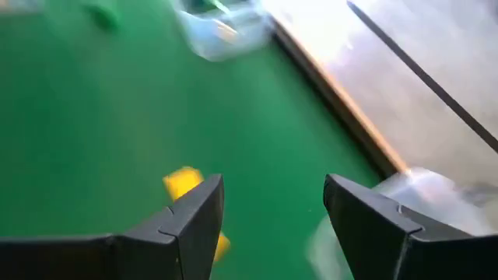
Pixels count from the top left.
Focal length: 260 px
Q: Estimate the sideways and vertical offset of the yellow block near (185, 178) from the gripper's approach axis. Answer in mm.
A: 87 mm to the left, 81 mm down
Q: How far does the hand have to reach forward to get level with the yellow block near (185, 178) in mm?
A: 152 mm
